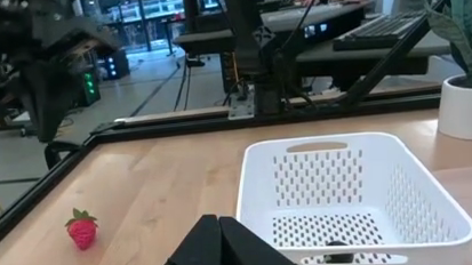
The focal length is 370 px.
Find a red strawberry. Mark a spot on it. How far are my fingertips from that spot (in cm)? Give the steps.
Where the fingertips would meet: at (222, 236), depth ~ 11.0 cm
Red strawberry: at (82, 225), depth ~ 41.7 cm
Ahead = object depth - fingertip depth = 41.7 - 11.0 = 30.7 cm
Right of the fingertips ~ -12.9 cm
Down from the fingertips ~ 4.2 cm
Distance = sqrt(ahead**2 + right**2 + down**2) = sqrt(30.7**2 + (-12.9)**2 + 4.2**2) = 33.6 cm
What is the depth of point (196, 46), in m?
1.129
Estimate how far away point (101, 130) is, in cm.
77.4
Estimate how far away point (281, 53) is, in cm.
65.7
